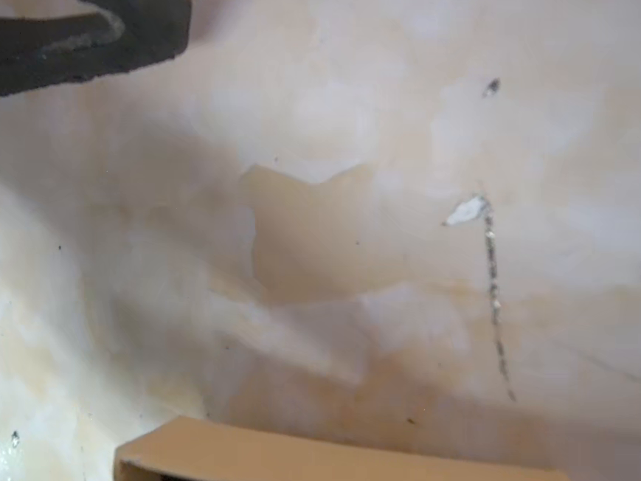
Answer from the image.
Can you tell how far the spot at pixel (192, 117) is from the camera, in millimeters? 126
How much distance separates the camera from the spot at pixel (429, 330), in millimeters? 103
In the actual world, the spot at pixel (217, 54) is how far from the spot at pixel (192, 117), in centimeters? 1.5
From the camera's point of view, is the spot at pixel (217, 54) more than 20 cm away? No.
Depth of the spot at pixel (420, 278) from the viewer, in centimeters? 10.5
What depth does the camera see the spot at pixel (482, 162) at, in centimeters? 10.3
